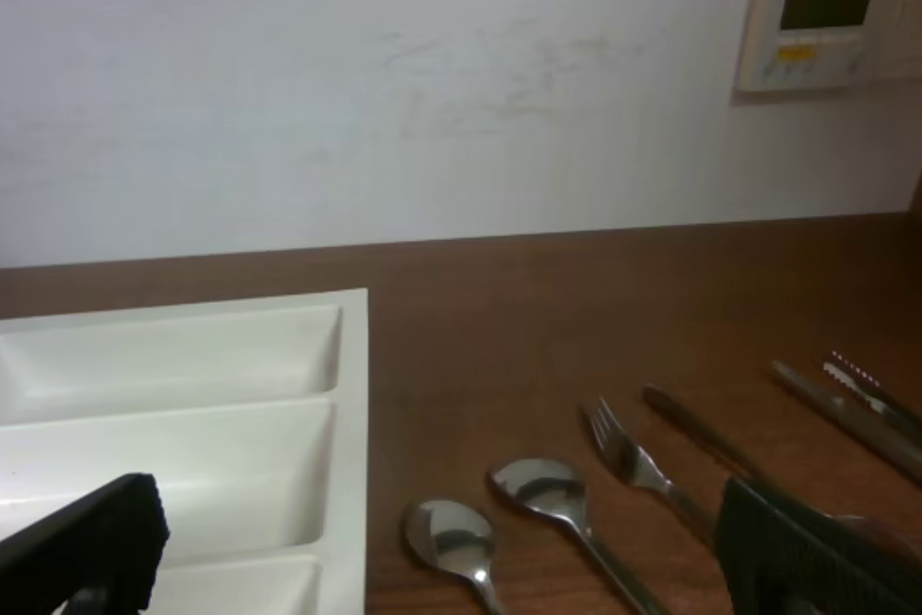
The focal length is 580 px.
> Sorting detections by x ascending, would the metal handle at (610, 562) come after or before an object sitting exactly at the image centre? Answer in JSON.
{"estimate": "after"}
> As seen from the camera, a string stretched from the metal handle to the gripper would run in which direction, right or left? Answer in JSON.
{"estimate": "left"}
